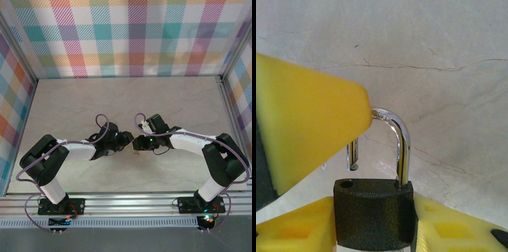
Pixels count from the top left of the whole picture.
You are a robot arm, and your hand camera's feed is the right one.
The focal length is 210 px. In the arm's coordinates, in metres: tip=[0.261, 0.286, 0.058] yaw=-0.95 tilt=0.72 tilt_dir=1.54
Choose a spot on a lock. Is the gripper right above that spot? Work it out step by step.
Lock: at (372, 214)
Spot straight below the gripper: (373, 208)
Error right in the picture: about 0.008 m
Error up in the picture: about 0.005 m, after correcting for the viewing angle (in raw pixels, the point is below the landing spot)
Picture right, in the arm's axes = (cos(yaw), sin(yaw)) = (cos(-0.95), sin(-0.95)) = (0.582, -0.813)
Picture up, in the arm's axes = (-sin(yaw), cos(yaw)) = (0.813, 0.582)
Move = error right * picture right + error up * picture up = 0.008 * (0.582, -0.813) + 0.005 * (0.813, 0.582) = (0.009, -0.004) m
Goal = tip + move = (0.261, 0.286) + (0.009, -0.004) = (0.270, 0.282) m
Distance to move = sqrt(0.009^2 + (-0.004)^2) = 0.010 m
Lined up (within 0.02 m)? 0.010 < 0.02, so yes
